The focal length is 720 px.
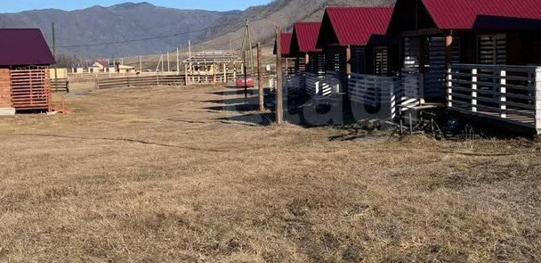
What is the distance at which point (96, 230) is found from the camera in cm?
844

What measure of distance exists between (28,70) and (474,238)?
29609 mm

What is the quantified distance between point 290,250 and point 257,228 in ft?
3.50

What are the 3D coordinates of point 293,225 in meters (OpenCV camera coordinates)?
(0.26, 1.06, 8.16)

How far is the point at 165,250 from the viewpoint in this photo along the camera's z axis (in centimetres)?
733

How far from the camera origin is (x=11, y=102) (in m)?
33.2

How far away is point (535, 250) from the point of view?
6.34 meters

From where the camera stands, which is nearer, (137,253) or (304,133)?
(137,253)

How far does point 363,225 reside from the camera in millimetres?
7885

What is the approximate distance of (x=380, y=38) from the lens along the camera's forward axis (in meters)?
30.0

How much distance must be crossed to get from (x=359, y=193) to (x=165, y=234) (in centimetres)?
292

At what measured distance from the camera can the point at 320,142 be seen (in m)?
17.1

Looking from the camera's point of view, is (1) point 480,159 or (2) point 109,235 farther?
(1) point 480,159

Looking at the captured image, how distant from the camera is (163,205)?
9620 mm

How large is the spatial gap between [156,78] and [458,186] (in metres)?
57.6

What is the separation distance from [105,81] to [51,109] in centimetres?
3146

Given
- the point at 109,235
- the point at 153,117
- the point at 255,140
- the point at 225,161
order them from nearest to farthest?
the point at 109,235, the point at 225,161, the point at 255,140, the point at 153,117

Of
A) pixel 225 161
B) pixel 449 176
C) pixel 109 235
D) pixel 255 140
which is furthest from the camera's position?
pixel 255 140

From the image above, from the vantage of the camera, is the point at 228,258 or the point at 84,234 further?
the point at 84,234

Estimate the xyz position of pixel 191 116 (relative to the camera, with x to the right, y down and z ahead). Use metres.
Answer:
(-3.19, -0.61, 29.62)

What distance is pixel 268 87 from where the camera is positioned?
51.8 meters

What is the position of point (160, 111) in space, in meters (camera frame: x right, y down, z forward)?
(-5.06, -0.90, 33.77)

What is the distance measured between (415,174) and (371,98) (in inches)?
531
